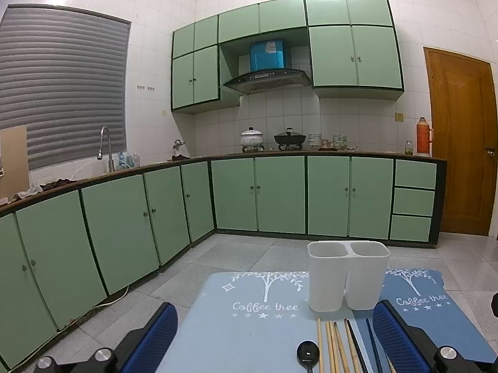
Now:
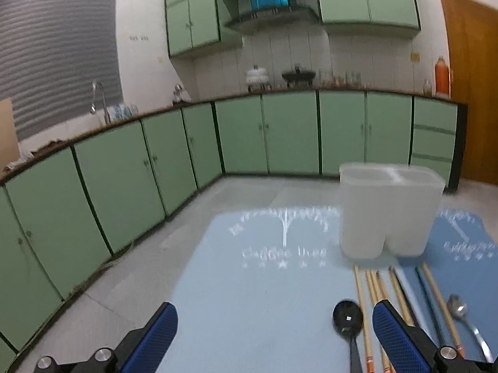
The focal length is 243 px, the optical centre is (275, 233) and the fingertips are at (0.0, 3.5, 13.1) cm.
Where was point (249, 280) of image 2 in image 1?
[236, 326]
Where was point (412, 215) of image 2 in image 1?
[362, 279]
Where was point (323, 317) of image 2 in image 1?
[289, 352]
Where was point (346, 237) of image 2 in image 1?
[312, 296]
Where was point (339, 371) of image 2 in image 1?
out of view
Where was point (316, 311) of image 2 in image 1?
[284, 348]
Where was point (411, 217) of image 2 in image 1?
[361, 281]
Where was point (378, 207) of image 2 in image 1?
[333, 274]
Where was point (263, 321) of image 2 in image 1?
[245, 353]
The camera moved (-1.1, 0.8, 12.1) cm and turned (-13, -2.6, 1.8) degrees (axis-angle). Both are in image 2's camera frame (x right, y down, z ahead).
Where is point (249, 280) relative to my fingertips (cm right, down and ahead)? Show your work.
Match in image 1: (236, 326)
Lens distortion: too large to triangulate
Depth by eye: about 33.5 cm
Right of the camera: about -3.7 cm
Down from the camera: about 6.7 cm
Offset = (right, down, depth) - fingertips = (-3.7, 6.7, 33.5) - (0.0, 3.5, 13.1) = (-3.7, 3.2, 20.4) cm
Is that point where the fingertips would close? no
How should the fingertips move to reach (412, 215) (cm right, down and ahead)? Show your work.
Match in image 1: (362, 279)
Lens distortion: too large to triangulate
Depth by eye: about 30.4 cm
Right of the camera: about 19.5 cm
Down from the camera: about -2.5 cm
Offset = (right, down, depth) - fingertips = (19.5, -2.5, 30.4) - (0.0, 3.5, 13.1) = (19.5, -6.0, 17.3) cm
Is that point where the fingertips would close? no
